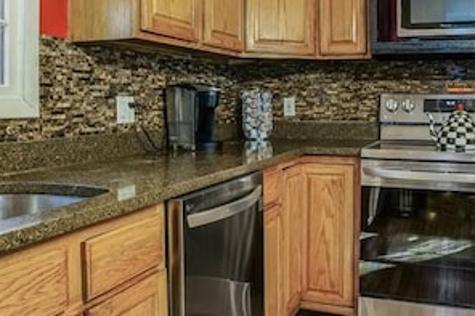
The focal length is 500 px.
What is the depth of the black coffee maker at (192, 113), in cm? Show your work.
Edges: (191, 83), (191, 151)
Real size ≈ 33.2 cm
Apparent size = 151 - 83 = 68 px
Distance = focal length × real size / apparent size = 500 × 33.2 / 68 = 244.1 cm
